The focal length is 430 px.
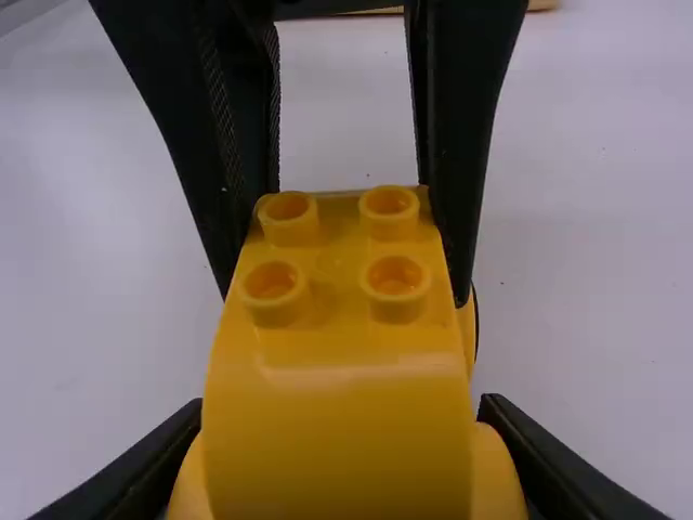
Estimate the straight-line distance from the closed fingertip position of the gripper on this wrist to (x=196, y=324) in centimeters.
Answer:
6.3

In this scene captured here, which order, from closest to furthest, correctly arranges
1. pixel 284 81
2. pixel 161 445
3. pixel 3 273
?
pixel 161 445
pixel 3 273
pixel 284 81

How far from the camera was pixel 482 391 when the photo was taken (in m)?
0.113

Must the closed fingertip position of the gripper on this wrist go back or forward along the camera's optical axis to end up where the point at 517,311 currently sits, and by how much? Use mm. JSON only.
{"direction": "forward", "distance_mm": 37}

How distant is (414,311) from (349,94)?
22.4 cm

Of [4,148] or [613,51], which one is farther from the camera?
[613,51]

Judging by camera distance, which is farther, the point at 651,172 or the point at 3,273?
the point at 651,172

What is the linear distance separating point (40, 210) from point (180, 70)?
0.160m

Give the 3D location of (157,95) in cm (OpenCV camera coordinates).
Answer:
(-2.9, -2.5, 6.3)

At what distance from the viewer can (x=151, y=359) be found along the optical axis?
0.124m

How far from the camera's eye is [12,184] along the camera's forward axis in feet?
0.644

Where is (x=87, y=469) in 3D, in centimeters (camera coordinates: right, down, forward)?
(-6.3, 4.9, 10.2)

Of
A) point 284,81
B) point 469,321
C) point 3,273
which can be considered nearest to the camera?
point 469,321

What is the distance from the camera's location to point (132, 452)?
0.228ft

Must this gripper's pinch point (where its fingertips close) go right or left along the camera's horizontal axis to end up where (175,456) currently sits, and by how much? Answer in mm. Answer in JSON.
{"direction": "left", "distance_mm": 29}

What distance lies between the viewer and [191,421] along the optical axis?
0.082 metres

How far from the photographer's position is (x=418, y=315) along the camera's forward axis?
0.206 feet

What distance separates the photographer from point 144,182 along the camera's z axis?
0.194 meters

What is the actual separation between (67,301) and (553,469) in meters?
0.149

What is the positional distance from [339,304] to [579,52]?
12.80 inches

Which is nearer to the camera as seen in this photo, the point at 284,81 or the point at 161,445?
the point at 161,445

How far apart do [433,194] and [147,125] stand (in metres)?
0.217

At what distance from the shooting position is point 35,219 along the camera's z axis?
176 mm

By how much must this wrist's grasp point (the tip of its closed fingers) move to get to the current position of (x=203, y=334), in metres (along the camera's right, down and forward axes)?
(-0.045, -0.014, 0.035)

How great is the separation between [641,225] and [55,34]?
470 millimetres

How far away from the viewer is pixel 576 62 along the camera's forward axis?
0.932ft

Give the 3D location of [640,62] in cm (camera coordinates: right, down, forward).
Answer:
(19.5, -13.5, 28.0)
